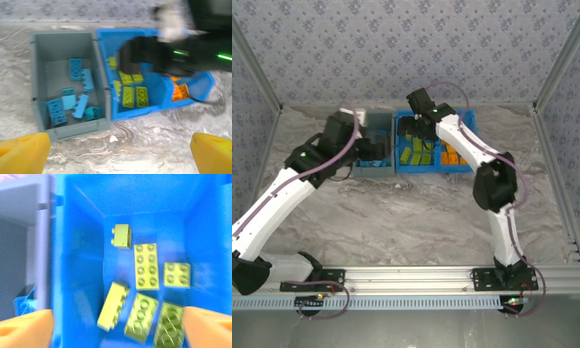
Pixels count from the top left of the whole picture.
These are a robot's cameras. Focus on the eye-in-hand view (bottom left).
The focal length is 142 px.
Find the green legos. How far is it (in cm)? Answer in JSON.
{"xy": [147, 266], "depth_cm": 20.0}
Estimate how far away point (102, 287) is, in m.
0.227
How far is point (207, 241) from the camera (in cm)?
12.8
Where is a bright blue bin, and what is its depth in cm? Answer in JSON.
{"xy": [83, 247], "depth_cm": 16.9}
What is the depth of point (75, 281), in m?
0.152
